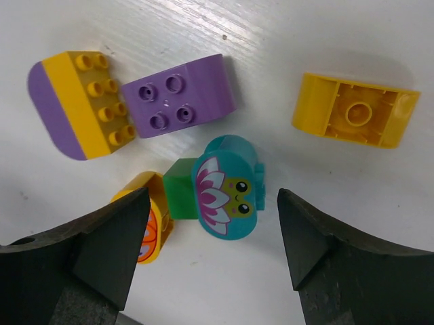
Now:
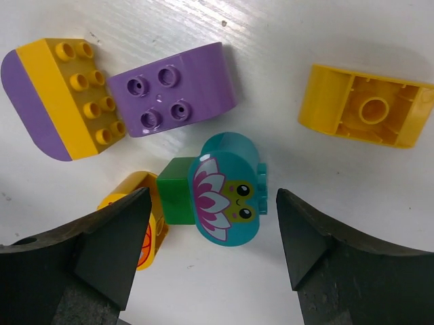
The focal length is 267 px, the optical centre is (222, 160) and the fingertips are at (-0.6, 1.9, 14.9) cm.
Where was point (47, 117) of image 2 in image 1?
[66, 121]
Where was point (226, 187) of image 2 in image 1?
[225, 184]
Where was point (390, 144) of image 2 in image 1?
[375, 144]
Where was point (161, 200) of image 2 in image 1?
[167, 197]
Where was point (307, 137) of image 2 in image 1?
[299, 139]
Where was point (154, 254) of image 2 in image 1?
[159, 249]
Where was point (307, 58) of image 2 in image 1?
[299, 68]
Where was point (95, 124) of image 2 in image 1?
[108, 127]
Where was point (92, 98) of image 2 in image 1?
[106, 104]
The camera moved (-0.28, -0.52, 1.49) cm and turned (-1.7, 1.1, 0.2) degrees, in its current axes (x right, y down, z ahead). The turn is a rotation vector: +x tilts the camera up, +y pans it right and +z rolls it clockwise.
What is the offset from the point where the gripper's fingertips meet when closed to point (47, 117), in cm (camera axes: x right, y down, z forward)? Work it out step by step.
Same point in image 1: (66, 121)
Lens distortion: small
Corrected for the turn = (66, 121) rotated by (1.7, -1.1, -0.2) degrees = (58, 113)
Shift in x = 58 - 47 = 11 px
Pixels from centre = 58 - 222 = -164 px
Depth = (focal length * move right - pixels from centre * move ahead) / shift = (267 * (-0.28) - (-164) * 1.49) / 11 = (-74.76 - (-244.36)) / 11 = 169.6 / 11 = 15.4 cm
Right of the camera ~ -10.3 cm
Down from the camera ~ -2.5 cm
From the fingertips = (right, down, depth) - fingertips = (-10.3, -2.5, 15.4) - (-0.6, 1.9, 14.9) = (-9.7, -4.4, 0.5) cm
If I closed now, would that point be between the fingertips? no
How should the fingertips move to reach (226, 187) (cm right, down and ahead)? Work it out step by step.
Same point in image 1: (225, 184)
Lens distortion: small
Corrected for the turn = (225, 184) rotated by (1.7, -1.1, -0.2) degrees = (220, 176)
Shift in y = 176 - 187 = -11 px
Pixels from centre = 176 - 160 = 16 px
Depth = (focal length * move down - pixels from centre * move ahead) / shift = (267 * (-0.52) - 16 * 1.49) / (-11) = (-138.84 - 23.84) / (-11) = -162.68 / (-11) = 14.8 cm
Right of the camera = (x - centre x) * depth / focal length = (226 - 222) * 14.8 / 267 = 0.2 cm
Down from the camera = (y - centre y) * depth / focal length = (187 - 160) * 14.8 / 267 = 1.5 cm
From the fingertips = (right, down, depth) - fingertips = (0.2, 1.5, 14.8) - (-0.6, 1.9, 14.9) = (0.8, -0.4, -0.1) cm
If I closed now, would that point be between the fingertips? yes
